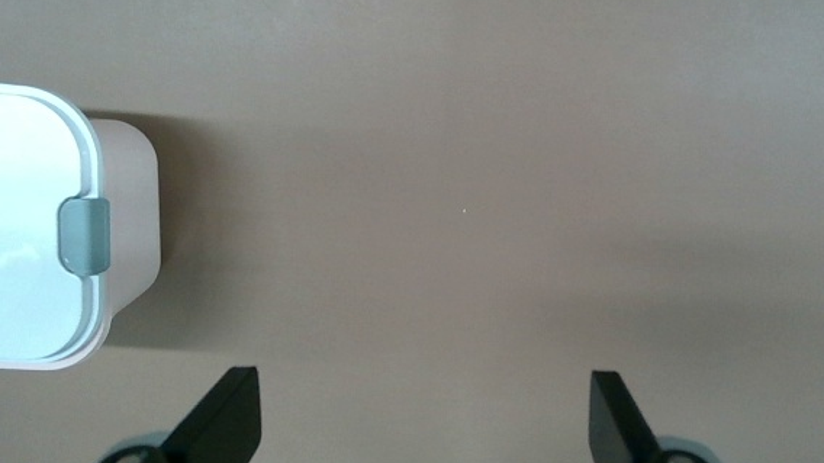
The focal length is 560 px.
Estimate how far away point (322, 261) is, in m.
0.622
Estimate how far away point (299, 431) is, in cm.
65.5
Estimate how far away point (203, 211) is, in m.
0.614
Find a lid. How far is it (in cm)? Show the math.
Position in the image: (52, 203)
Edge pixels: (54, 96), (54, 367)
Apparent span = 367 - 96 = 271 px
True span ~ 23.6 cm
Distance = focal length * true span / apparent span = 560 * 23.6 / 271 = 48.8 cm
